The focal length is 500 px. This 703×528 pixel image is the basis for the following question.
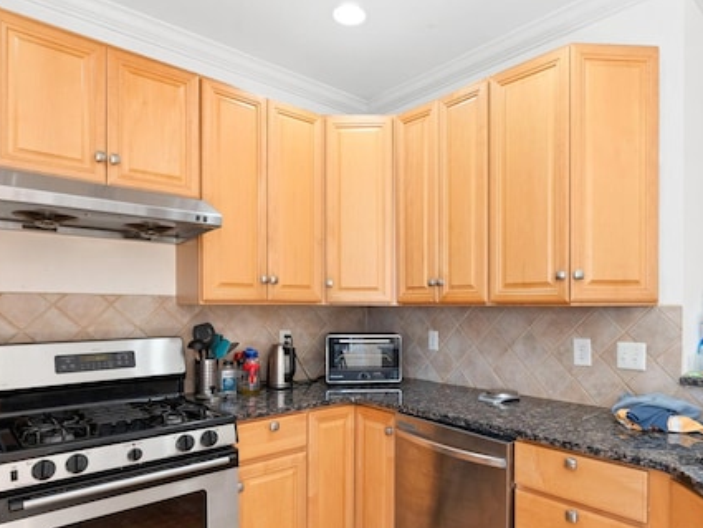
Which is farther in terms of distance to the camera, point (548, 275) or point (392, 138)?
point (392, 138)

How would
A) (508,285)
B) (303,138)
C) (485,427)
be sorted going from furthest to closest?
(303,138)
(508,285)
(485,427)

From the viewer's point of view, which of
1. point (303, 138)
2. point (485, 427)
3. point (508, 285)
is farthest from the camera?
point (303, 138)

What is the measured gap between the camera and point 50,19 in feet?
7.20

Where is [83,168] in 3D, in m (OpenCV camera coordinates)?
(-1.07, -0.38, 1.95)

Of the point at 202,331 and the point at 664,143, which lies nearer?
the point at 664,143

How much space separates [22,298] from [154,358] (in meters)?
0.61

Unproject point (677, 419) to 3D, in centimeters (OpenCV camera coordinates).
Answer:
(115, 56, 180)

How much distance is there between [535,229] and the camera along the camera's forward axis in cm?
219

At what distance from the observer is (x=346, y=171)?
9.19 feet

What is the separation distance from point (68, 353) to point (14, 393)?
0.83ft

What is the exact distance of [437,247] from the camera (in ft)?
8.45

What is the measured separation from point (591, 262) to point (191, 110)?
1833mm

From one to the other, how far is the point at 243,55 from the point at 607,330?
230cm

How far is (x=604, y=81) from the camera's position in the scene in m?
2.12

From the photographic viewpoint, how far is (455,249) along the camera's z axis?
8.19ft

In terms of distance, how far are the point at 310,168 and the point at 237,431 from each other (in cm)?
144

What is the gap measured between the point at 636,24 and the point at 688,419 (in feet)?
5.32

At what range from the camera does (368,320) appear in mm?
3457

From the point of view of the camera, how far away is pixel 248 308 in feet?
9.04

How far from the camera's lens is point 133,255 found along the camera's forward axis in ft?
7.73

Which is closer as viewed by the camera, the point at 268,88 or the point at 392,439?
the point at 392,439

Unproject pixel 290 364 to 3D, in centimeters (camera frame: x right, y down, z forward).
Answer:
(-35, 58, 277)
